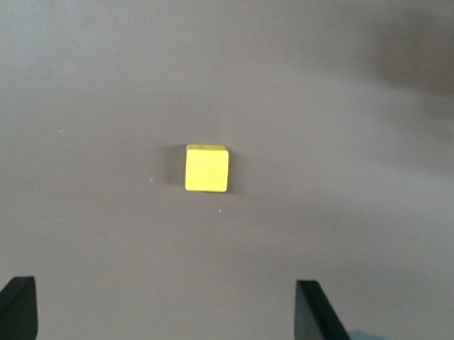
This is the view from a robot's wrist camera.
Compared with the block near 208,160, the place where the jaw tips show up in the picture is lower.
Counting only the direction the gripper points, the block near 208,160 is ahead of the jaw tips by 35.8 centimetres.
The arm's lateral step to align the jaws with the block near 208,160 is 2.5 centimetres right.
